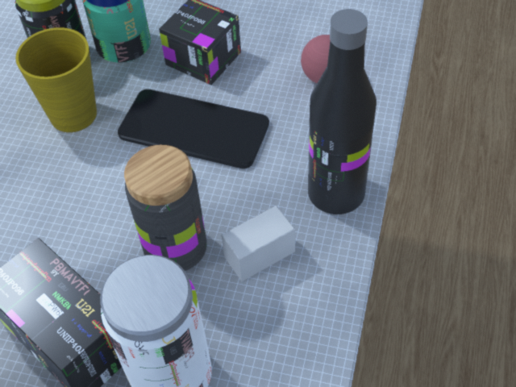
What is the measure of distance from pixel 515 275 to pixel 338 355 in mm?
1021

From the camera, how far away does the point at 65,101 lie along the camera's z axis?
82.3 cm

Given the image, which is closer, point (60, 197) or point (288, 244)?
point (288, 244)

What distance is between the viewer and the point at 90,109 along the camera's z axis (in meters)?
0.860

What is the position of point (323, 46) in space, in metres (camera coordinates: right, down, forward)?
(0.073, -0.163, 0.858)

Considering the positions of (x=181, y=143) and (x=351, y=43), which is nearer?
(x=351, y=43)

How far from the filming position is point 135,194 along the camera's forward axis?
2.171 ft

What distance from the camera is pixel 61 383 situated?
27.09 inches

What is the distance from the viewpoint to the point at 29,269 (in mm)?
681

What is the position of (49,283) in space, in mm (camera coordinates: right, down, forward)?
(-181, 78, 672)

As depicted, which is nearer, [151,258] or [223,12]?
[151,258]

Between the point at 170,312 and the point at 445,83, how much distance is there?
1.519 metres

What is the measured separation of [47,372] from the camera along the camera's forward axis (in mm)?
702

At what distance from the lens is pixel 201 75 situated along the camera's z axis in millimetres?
902

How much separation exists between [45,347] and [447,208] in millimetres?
1235

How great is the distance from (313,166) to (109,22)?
305 millimetres

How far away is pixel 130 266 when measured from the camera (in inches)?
23.11
